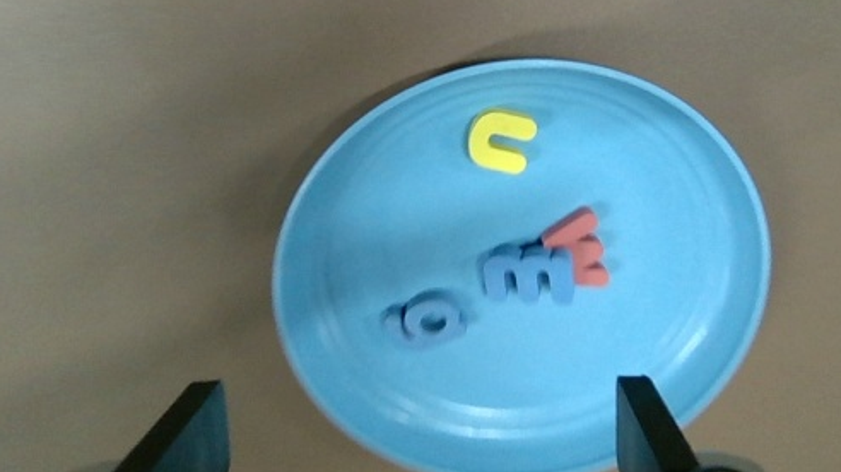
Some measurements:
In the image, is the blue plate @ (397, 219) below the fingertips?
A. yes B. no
B. no
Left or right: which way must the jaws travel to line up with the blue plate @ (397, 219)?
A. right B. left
B. left
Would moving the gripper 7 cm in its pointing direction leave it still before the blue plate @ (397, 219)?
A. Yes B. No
A. Yes
